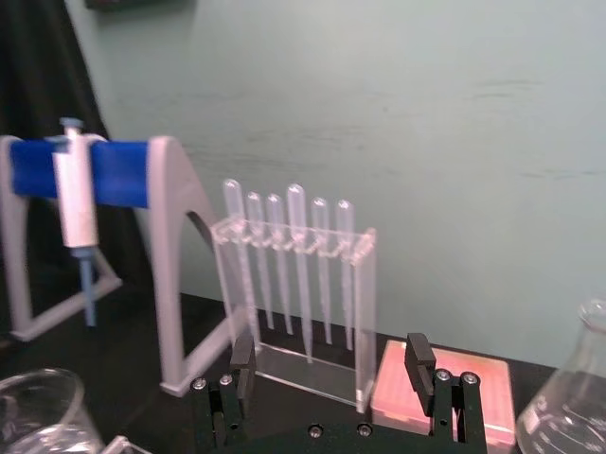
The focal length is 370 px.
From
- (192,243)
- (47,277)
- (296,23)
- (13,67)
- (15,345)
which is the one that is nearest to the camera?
(15,345)

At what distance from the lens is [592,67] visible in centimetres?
51.8

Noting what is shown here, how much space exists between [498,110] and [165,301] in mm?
554

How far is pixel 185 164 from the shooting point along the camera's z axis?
38.6cm

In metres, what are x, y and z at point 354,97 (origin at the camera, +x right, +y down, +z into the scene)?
(0.092, -0.229, 0.655)

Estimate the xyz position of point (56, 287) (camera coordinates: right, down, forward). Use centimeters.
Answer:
(-43.4, 10.5, 65.2)

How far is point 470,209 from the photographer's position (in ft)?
2.151

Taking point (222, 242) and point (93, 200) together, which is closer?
point (222, 242)

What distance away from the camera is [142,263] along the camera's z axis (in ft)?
3.298

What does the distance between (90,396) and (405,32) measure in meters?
0.667

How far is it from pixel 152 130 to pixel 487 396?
82.7 centimetres

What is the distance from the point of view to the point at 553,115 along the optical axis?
1.820 ft

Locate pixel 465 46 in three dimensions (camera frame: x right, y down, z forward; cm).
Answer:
(24.8, -27.5, 56.2)

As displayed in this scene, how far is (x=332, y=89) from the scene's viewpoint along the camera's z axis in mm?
663

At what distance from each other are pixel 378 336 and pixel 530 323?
397mm

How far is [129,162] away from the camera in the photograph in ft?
1.271

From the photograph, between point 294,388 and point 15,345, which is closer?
point 294,388

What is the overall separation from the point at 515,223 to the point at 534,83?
22.6cm

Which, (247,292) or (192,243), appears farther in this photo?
(192,243)

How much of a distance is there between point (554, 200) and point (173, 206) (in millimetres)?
584

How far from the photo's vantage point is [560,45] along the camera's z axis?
0.521 meters

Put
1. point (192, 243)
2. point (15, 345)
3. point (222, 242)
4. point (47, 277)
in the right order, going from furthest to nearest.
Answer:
1. point (192, 243)
2. point (47, 277)
3. point (15, 345)
4. point (222, 242)

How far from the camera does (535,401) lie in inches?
12.47
